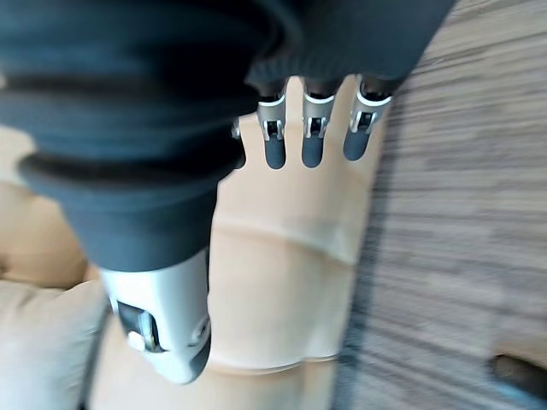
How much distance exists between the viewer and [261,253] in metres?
0.390

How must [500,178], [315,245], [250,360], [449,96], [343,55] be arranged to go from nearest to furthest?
[343,55], [250,360], [315,245], [500,178], [449,96]

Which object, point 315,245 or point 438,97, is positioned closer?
point 315,245

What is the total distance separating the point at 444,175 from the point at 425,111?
178mm

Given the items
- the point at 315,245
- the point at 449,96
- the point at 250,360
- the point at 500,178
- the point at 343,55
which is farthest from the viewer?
the point at 449,96

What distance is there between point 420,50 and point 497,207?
2.058 feet

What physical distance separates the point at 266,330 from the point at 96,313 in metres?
0.361

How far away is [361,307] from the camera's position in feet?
2.044

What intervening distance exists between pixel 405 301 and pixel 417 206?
21.3 centimetres

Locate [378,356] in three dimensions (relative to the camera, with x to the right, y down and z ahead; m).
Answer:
(0.248, 0.299, 0.576)

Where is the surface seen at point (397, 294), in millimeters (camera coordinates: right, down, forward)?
(294, 169, 589)

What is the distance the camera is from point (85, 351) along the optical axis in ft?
1.656

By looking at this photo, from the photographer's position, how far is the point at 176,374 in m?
0.081

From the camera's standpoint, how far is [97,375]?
19.69 inches

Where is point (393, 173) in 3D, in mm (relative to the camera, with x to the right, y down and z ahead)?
(324, -106, 667)

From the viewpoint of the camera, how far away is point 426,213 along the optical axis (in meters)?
0.600

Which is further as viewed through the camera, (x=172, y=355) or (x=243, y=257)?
(x=243, y=257)

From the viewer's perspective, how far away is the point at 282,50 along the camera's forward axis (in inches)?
2.34

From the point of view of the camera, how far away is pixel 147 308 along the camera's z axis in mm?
62

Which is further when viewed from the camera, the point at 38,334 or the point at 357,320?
the point at 357,320

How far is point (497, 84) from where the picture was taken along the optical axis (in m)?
0.587

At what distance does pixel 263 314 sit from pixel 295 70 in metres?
0.359

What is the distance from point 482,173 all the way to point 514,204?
0.084 m
